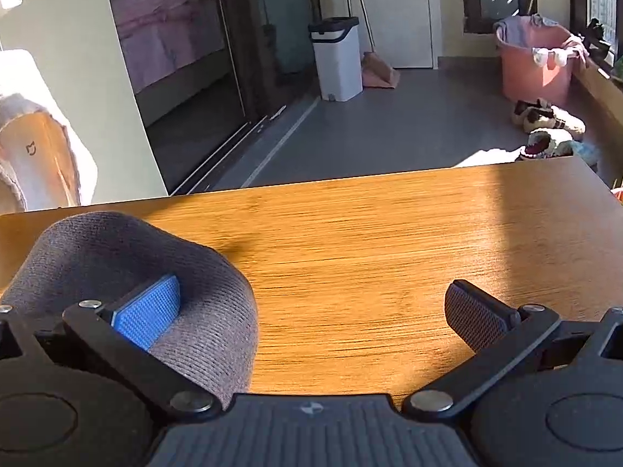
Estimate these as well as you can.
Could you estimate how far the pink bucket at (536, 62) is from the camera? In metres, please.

1.462 metres

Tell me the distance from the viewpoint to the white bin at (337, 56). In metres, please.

1.859 metres

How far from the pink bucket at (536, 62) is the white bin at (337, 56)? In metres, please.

0.914 metres

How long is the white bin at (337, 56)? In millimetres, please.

423 millimetres

